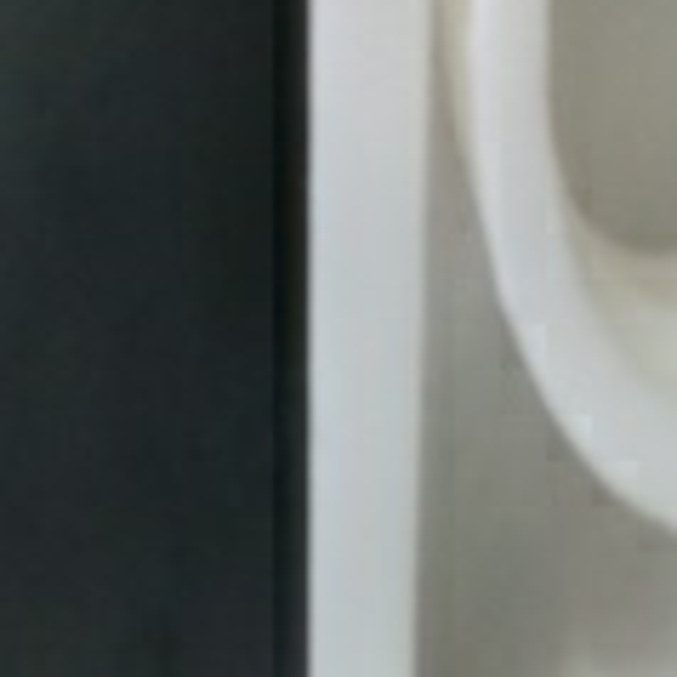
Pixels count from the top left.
Please determine how far apart the point at (475,566) and the point at (213,116) are. (Unit: cm) Leave out the unit.
5.0
Please determine how far apart the point at (657,184) and the point at (270,640) are. (Unit: cm) Leave out the unit.
5.7
Please determine how far apart the point at (475,571) and the point at (184,480) are. (Unit: cm) Leave out the unit.
4.1
Can you tell if the point at (657,184) is more than 5.3 cm away from the camera?
yes
Which sits in front relative to the camera, the point at (264,48) or the point at (475,571)?
point at (264,48)
Give me the range from the camera to the point at (184,480). (Unit: cm) Leave out the unit.
10.8
The point at (475,566) or the point at (213,116): which one is nearer the camera?
point at (213,116)
Along the viewing direction, how far away is the point at (270,640) in cm? Leave out the unit.
11.0
